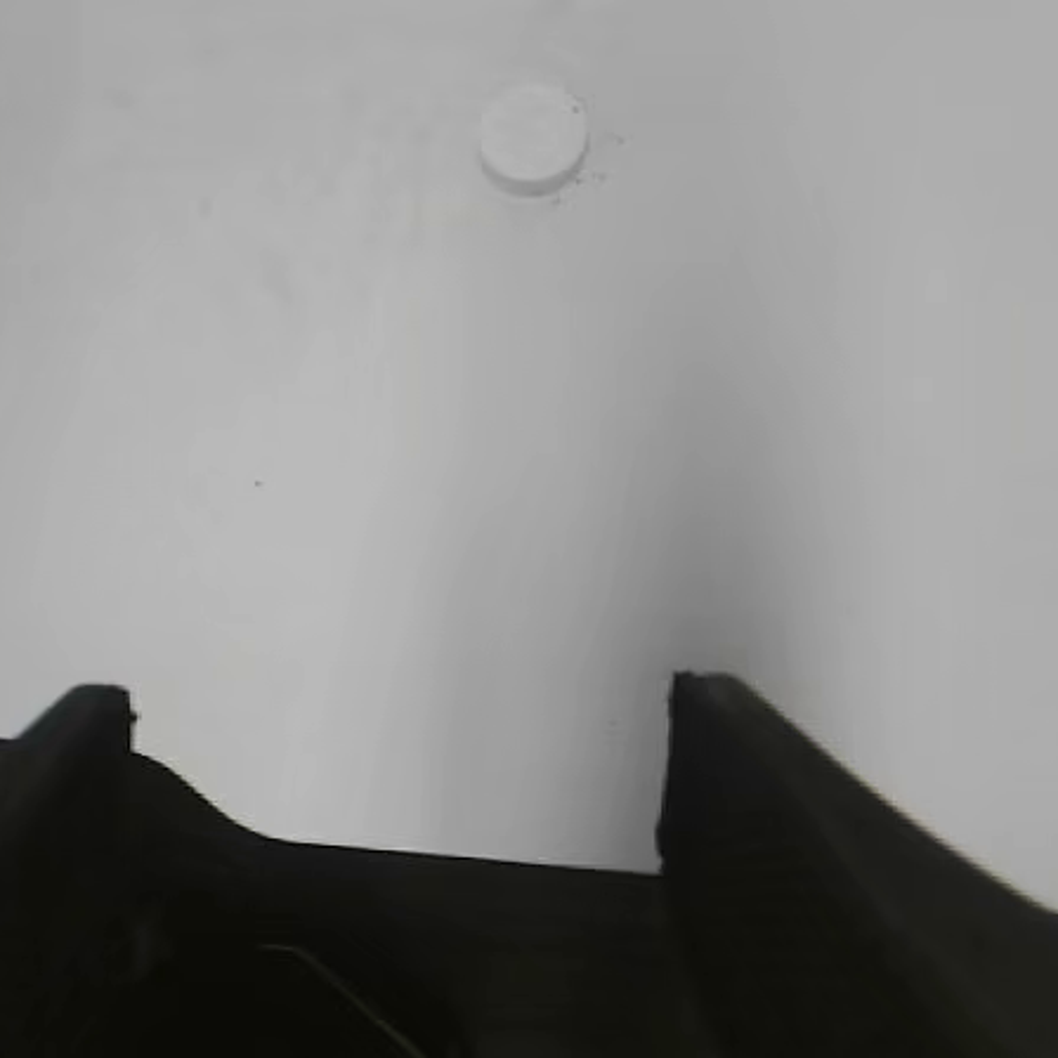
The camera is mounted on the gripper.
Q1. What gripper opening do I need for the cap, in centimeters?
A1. 4.0

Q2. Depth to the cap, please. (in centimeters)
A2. 42.1

